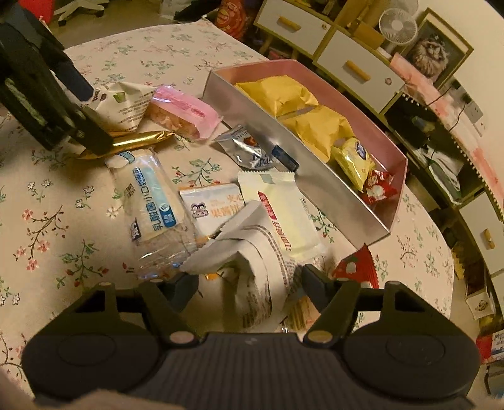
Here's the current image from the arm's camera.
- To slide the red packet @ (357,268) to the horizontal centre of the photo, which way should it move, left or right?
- Left
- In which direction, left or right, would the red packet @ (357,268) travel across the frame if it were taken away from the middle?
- Right
